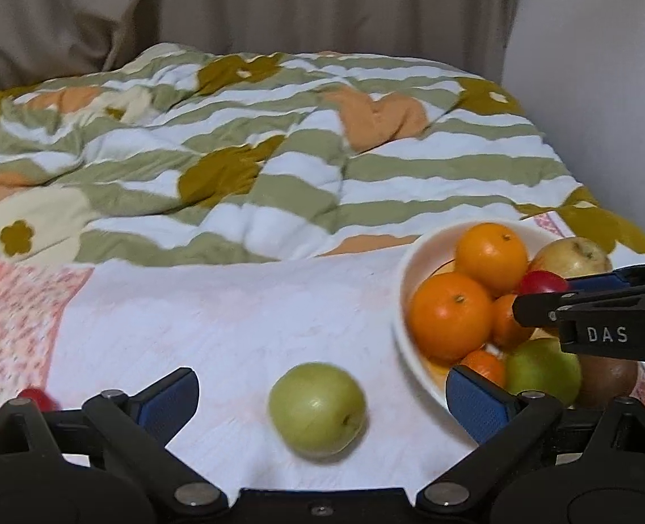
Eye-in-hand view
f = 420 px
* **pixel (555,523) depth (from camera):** 4.8 cm
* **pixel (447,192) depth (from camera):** 71.1 cm
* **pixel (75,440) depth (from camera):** 8.4 cm
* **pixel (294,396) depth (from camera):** 22.0 cm
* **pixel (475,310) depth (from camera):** 25.6 cm
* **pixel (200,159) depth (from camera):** 73.9 cm
